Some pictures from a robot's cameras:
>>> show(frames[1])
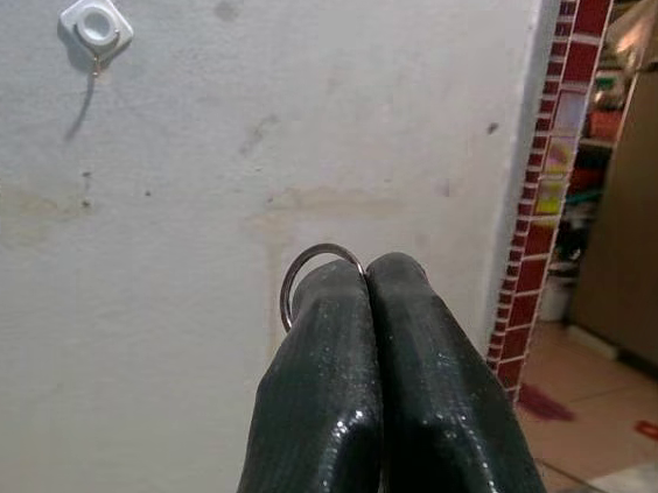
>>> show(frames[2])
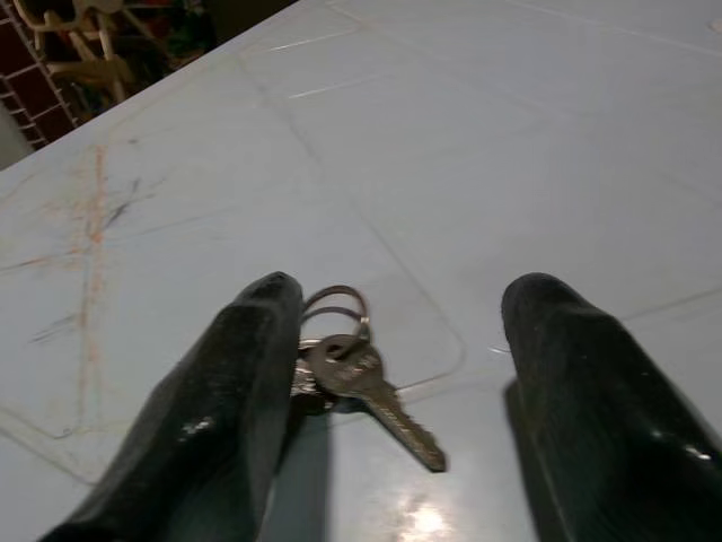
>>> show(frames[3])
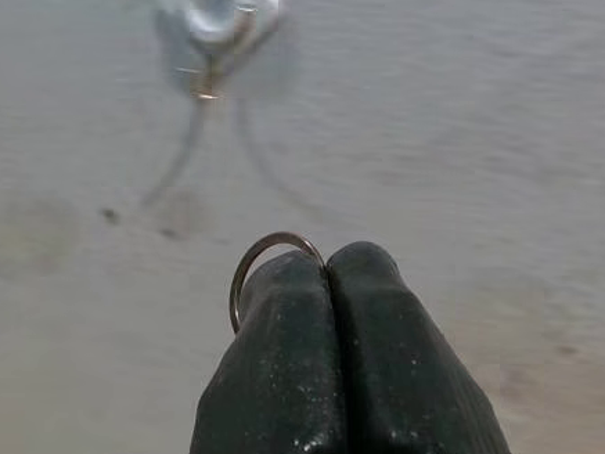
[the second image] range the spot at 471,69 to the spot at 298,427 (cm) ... 26.7
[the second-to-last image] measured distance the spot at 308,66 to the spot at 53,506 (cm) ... 32.3
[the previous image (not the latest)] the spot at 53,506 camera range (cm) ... 12.0
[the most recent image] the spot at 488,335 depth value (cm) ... 24.3
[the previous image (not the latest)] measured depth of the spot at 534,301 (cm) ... 8.9
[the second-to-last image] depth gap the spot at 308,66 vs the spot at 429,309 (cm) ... 20.6
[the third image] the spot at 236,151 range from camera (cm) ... 26.1
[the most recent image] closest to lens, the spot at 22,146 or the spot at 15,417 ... spot at 22,146
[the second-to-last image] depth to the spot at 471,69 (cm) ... 30.2
